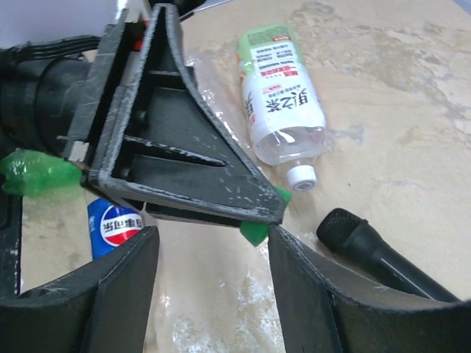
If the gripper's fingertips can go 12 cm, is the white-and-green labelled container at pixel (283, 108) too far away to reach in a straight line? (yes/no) Yes.
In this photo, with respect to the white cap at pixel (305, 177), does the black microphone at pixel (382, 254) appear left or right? Right.
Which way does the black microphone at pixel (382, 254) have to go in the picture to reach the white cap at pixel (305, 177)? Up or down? Up.
